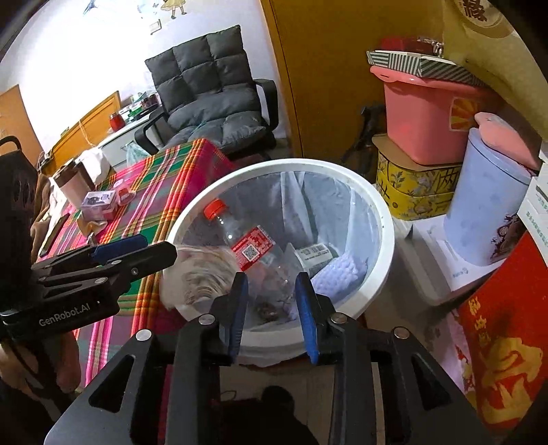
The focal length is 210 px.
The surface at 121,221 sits 30 centimeters from the camera.
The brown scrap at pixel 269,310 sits 24 centimeters from the camera.
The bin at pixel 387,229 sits 17 centimeters from the camera.
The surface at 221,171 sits 45 centimeters from the camera.
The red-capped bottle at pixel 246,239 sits 24 centimeters from the camera.
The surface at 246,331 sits 14 centimeters from the camera.
